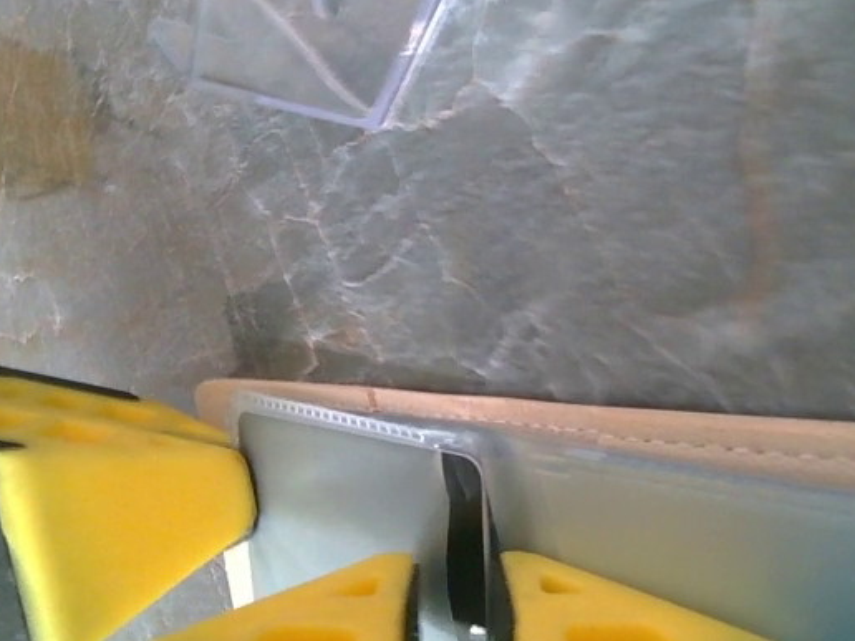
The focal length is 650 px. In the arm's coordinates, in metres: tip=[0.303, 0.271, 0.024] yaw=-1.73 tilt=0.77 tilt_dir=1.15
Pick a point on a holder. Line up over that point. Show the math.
Holder: pixel (312, 28)
Where the gripper would land: (483, 566)
Error right in the image ~ -0.036 m
Error up in the image ~ 0.078 m
Image right, in the arm's axes = (cos(yaw), sin(yaw)) = (cos(-1.73), sin(-1.73)) = (-0.159, -0.987)
Image up, in the arm's axes = (-sin(yaw), cos(yaw)) = (0.987, -0.159)
Move = error right * image right + error up * image up = -0.036 * (-0.159, -0.987) + 0.078 * (0.987, -0.159) = (0.083, 0.023) m
Target = tip + move = (0.303, 0.271) + (0.083, 0.023) = (0.386, 0.294) m
Length of the move = sqrt(0.083**2 + 0.023**2) = 0.086 m
Lined up before moving (within 0.02 m)? 0.086 >= 0.02, so no
